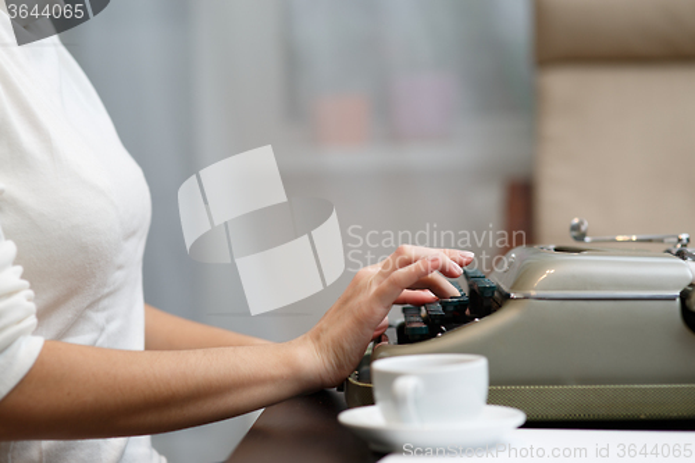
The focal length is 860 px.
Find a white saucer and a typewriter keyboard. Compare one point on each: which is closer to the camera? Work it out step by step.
White saucer: pixel (431, 433), depth ≈ 61.2 cm
Typewriter keyboard: pixel (449, 310), depth ≈ 83.8 cm
Compare the depths: 61.2 < 83.8
Answer: white saucer
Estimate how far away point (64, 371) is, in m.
0.73
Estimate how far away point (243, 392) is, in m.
0.77
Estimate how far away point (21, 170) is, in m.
0.82
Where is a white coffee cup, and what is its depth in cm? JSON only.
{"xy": [430, 388], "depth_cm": 61.8}
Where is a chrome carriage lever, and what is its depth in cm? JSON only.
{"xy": [584, 227], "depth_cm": 98.7}
